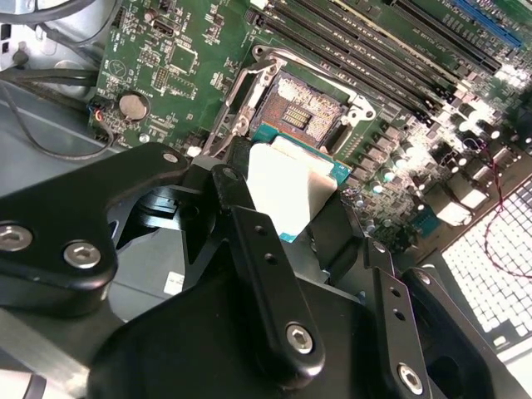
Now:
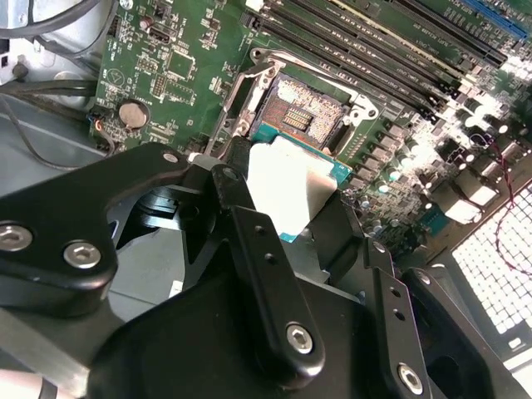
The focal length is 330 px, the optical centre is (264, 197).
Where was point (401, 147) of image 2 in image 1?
[396, 149]
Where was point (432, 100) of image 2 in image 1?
[428, 104]
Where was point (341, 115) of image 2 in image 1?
[339, 115]
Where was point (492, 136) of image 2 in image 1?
[484, 141]
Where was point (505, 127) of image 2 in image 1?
[497, 133]
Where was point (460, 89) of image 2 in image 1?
[455, 94]
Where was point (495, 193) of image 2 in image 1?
[485, 196]
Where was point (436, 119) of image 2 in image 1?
[432, 122]
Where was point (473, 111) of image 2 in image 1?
[467, 116]
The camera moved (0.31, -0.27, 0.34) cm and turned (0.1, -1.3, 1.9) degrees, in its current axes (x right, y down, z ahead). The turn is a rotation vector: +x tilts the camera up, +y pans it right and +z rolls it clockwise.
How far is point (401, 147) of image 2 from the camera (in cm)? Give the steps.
Match in image 1: (396, 149)
Lens distortion: small
Without the rotation = (396, 149) rotated by (-0.1, 1.3, -1.9) degrees = (403, 145)
Shift in x = 403 - 401 = 2 px, too small to triangulate
Estimated depth ≈ 26.0 cm
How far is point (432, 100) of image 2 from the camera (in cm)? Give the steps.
Match in image 1: (428, 104)
Lens distortion: small
Without the rotation = (428, 104) rotated by (-0.1, 1.3, -1.9) degrees = (434, 98)
Shift in x = 434 - 432 = 2 px, too small to triangulate
Estimated depth ≈ 23.4 cm
